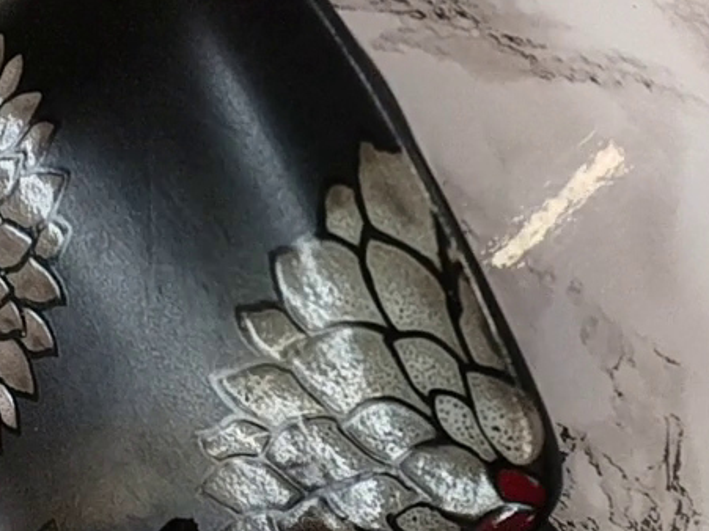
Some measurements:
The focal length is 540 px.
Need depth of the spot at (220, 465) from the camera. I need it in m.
0.104 meters
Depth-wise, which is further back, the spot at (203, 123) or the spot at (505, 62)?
The spot at (505, 62)
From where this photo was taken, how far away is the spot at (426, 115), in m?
0.144 meters
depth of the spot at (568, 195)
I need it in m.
0.132 meters
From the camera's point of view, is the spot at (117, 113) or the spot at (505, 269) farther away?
The spot at (505, 269)
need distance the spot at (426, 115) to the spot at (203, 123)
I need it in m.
0.065 meters
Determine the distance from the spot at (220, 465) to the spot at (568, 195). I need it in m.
0.106 meters
